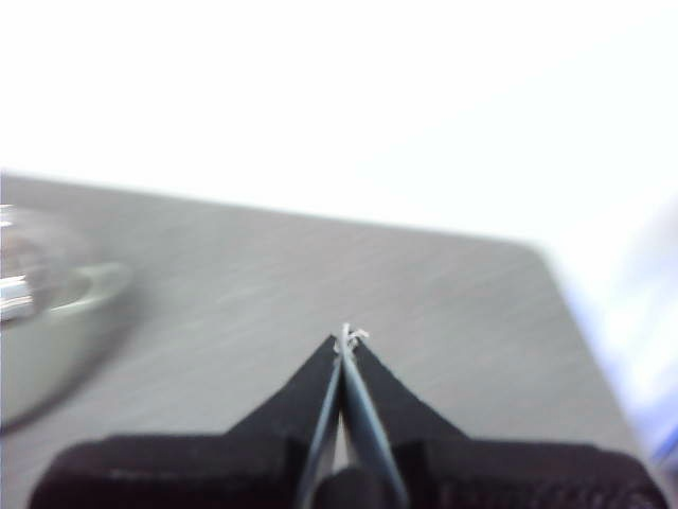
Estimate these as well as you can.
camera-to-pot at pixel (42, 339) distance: 45.5 cm
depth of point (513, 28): 67.4 cm
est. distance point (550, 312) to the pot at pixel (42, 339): 68.2 cm
